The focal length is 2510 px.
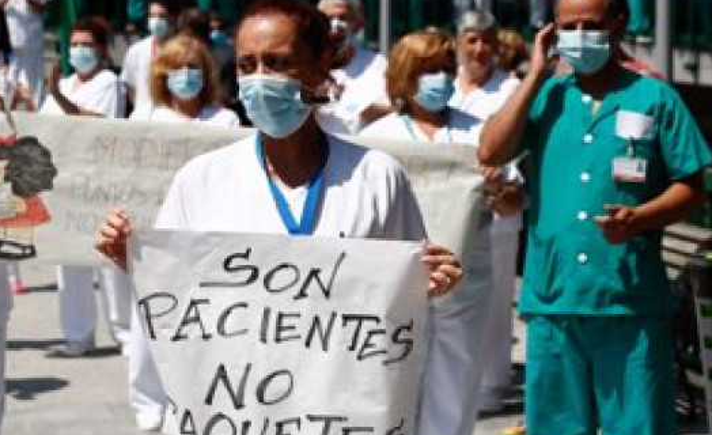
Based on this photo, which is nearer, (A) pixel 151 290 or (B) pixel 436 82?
(A) pixel 151 290

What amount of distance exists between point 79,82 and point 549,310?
6471 millimetres

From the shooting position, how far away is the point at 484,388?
1192 cm

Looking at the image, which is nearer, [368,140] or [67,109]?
[368,140]

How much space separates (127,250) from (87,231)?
14.4 feet

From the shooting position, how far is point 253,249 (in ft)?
19.2

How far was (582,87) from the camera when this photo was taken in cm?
799

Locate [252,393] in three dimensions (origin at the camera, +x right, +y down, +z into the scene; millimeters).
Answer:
(-244, 412, 5894)

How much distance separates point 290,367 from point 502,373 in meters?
6.19

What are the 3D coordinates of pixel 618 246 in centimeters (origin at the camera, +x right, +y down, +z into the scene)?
(82, 9, 786)

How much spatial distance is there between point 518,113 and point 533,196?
341mm

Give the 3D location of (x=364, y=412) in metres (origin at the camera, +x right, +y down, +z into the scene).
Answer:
(0.02, 0.46, 5.87)

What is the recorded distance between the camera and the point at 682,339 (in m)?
11.9

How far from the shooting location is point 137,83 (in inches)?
681

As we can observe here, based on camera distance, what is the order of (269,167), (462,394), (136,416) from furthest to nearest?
(136,416) → (462,394) → (269,167)

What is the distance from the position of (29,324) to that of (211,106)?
3232 millimetres

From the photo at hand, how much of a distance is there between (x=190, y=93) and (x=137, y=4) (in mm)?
11443

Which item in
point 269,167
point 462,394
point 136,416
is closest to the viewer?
point 269,167

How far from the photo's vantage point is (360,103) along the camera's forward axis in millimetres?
12379

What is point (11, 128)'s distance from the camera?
33.2 feet

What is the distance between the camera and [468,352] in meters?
9.98

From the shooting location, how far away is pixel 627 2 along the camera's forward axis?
21.5 m

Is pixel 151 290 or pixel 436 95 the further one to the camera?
pixel 436 95
